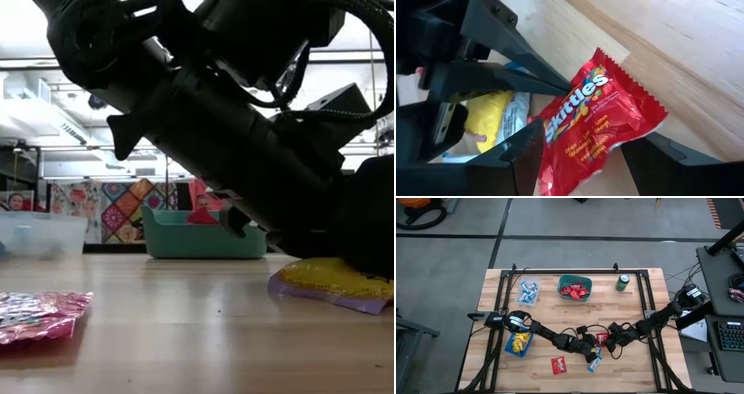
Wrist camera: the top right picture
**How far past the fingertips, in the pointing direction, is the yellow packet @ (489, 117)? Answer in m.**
0.026 m

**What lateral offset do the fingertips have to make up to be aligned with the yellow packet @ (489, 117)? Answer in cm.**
left 7.2 cm

